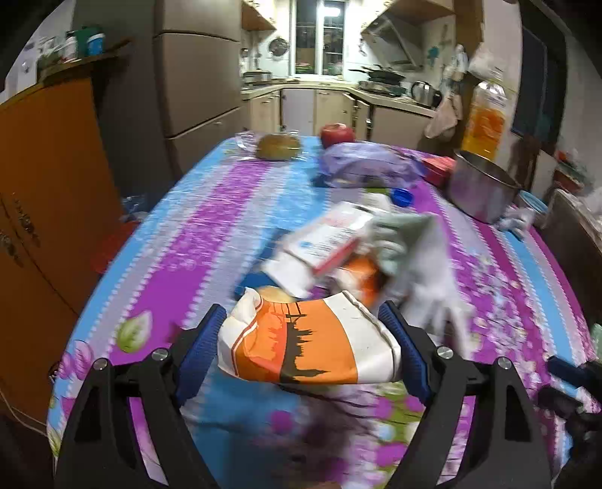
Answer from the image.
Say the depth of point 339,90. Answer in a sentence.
The estimated depth of point 339,90 from the camera is 225.9 cm.
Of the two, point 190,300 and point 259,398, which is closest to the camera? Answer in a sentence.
Out of point 190,300 and point 259,398, closest to the camera is point 259,398.
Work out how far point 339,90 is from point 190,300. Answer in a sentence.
The distance separating point 339,90 and point 190,300 is roughly 287.5 cm.
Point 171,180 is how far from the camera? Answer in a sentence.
By my estimate, point 171,180 is 64.7 cm from the camera.
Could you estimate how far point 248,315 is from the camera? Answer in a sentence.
The distance from the camera to point 248,315 is 10.8 cm.
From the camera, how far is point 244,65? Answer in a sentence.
Point 244,65 appears at a camera distance of 216.5 cm.
